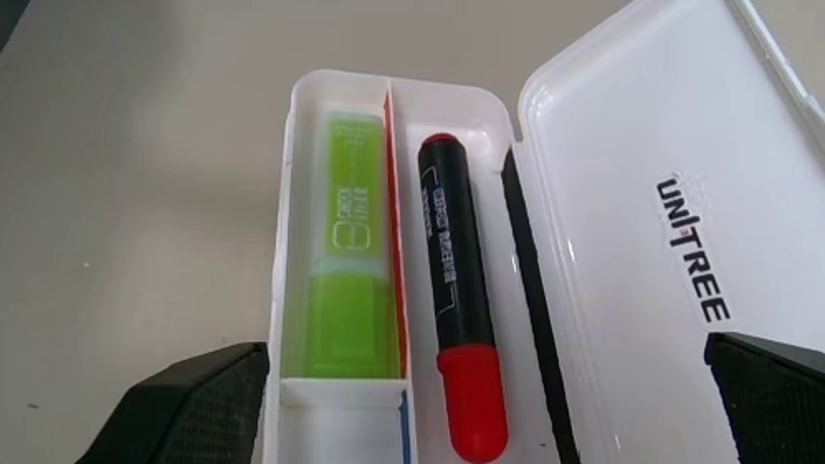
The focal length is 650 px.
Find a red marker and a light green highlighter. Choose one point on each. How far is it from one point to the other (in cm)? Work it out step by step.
Red marker: at (467, 360), depth: about 20.0 cm
Light green highlighter: at (352, 332), depth: about 20.0 cm
Difference in the image plane: about 3.6 cm
Depth difference = 20.0 - 20.0 = 0.0 cm
Total distance = sqrt(difference in the image plane^2 + depth difference^2) = sqrt(3.6^2 + 0.0^2) = 3.6 cm
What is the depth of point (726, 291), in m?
0.179
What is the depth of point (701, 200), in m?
0.194
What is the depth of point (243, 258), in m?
0.226
